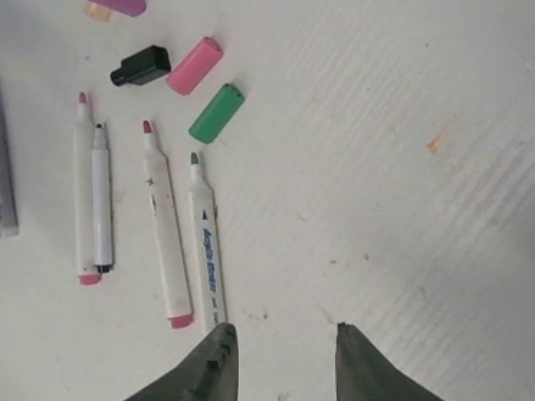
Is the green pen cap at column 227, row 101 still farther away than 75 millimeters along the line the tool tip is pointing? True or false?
True
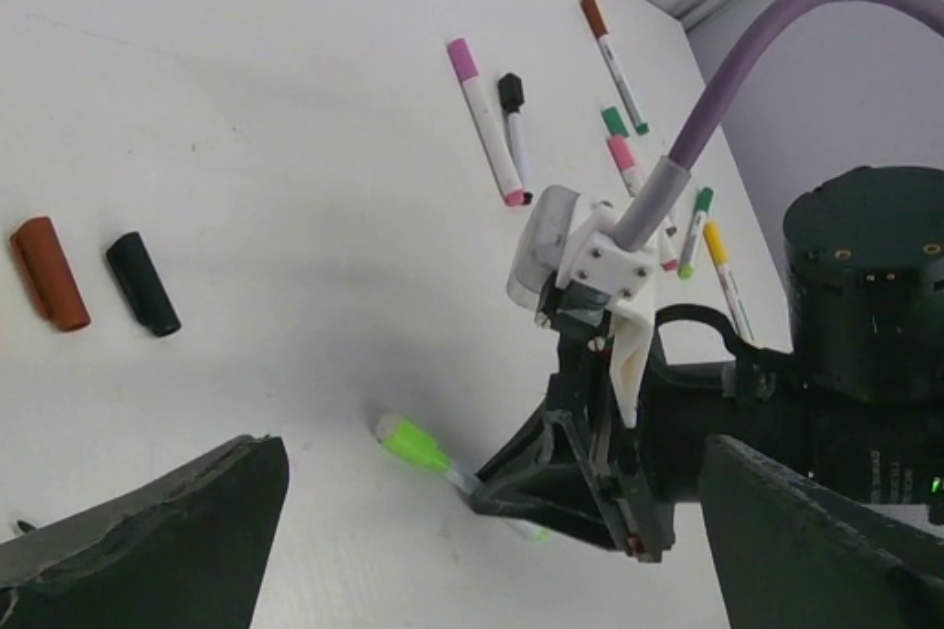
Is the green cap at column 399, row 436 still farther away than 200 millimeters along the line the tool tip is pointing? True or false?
False
